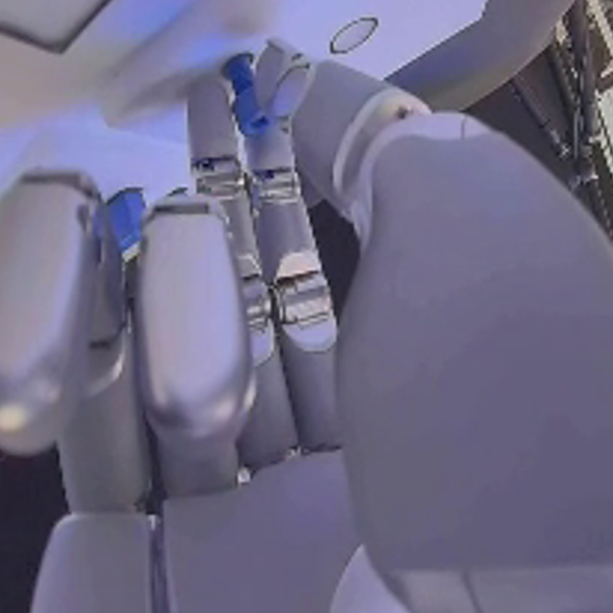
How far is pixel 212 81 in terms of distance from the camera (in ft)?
0.409

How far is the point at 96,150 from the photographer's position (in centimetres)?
12.9

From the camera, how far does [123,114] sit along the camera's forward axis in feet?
0.386

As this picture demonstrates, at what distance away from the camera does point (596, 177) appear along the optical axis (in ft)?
1.876

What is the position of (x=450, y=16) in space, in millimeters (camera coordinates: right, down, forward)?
(79, -130, 189)

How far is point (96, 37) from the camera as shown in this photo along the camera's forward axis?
8.2 cm

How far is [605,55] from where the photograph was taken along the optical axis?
87.02 inches

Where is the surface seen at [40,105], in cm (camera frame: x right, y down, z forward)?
(-7.5, -4.0, 9.2)

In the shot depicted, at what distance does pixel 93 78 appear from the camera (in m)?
0.095

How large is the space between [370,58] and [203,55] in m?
0.102

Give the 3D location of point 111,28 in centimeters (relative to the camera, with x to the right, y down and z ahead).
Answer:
(-4.9, -5.1, 8.2)

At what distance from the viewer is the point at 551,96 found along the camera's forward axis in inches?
23.06

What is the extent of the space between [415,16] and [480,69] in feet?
0.849

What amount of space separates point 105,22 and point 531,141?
0.687 meters

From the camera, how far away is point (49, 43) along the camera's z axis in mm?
55

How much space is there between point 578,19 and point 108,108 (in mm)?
686
